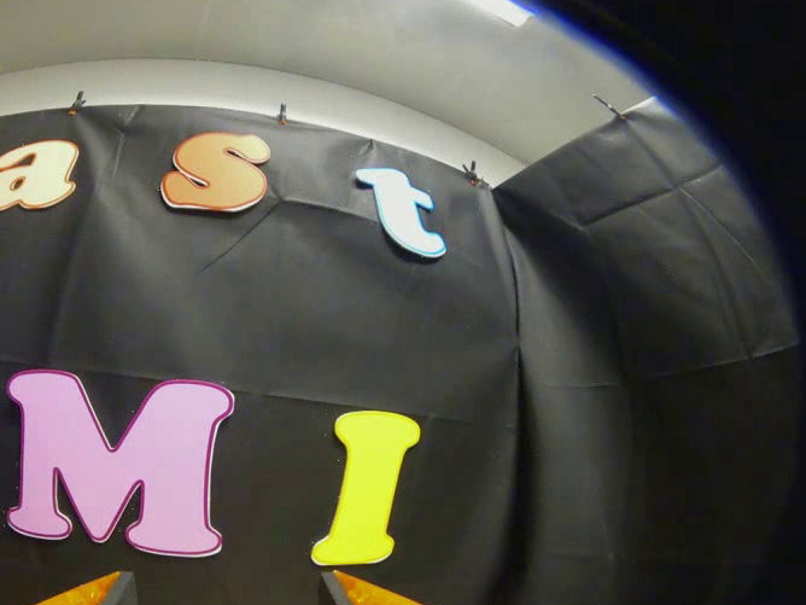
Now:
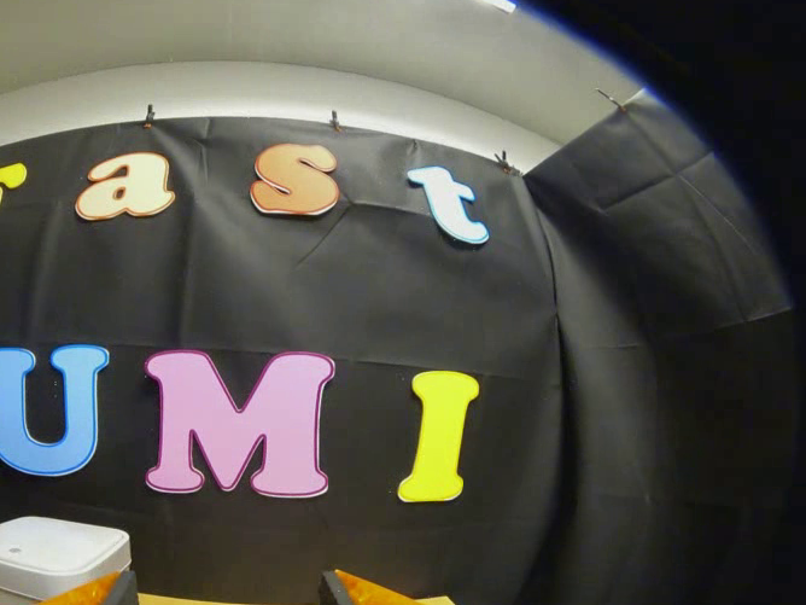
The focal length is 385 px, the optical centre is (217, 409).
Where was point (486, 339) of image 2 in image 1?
[432, 373]
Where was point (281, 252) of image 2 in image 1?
[185, 255]
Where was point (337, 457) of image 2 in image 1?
[234, 511]
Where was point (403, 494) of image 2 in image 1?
[318, 556]
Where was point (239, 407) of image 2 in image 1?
[112, 445]
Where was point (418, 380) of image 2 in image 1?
[342, 422]
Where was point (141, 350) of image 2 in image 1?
[6, 367]
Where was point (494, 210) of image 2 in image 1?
[454, 223]
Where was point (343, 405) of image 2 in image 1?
[244, 448]
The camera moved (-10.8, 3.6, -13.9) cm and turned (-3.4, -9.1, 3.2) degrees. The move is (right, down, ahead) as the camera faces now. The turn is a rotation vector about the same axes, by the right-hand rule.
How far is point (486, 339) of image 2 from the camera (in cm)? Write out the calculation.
In image 1: (432, 373)
Lens distortion: too large to triangulate
Estimated depth ≈ 69.4 cm
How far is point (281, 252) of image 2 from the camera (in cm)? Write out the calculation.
In image 1: (185, 255)
Lens distortion: too large to triangulate
Estimated depth ≈ 72.2 cm
